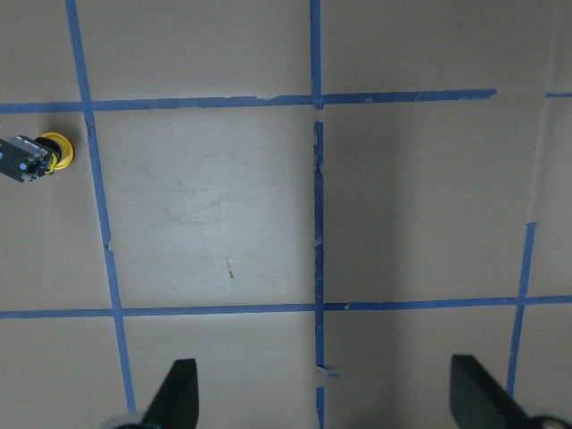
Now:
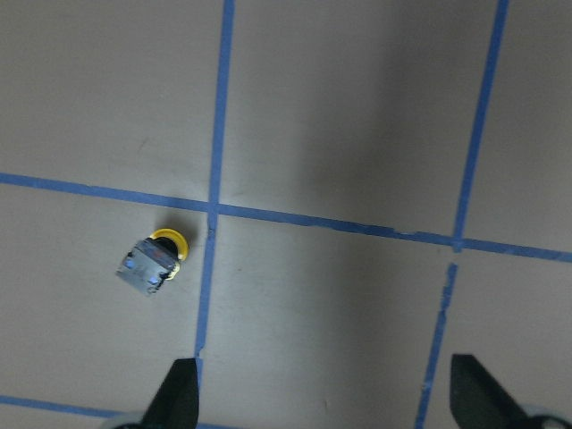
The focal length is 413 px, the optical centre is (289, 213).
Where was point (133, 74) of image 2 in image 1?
out of view
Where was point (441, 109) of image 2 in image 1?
out of view
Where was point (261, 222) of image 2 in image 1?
[133, 112]
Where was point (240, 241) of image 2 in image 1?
[119, 133]
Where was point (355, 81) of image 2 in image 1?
out of view
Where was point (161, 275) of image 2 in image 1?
[30, 163]
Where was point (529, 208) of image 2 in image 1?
[378, 54]
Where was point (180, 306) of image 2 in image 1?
[81, 203]
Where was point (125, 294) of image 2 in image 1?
[30, 200]
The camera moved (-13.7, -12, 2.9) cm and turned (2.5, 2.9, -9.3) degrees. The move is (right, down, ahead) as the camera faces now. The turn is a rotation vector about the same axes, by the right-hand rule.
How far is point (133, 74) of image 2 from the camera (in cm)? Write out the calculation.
Match in image 1: out of view, so can't triangulate
Depth by eye ≈ 36.3 cm
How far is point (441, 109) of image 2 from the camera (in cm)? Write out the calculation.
Match in image 1: out of view, so can't triangulate
Depth by eye ≈ 37.0 cm
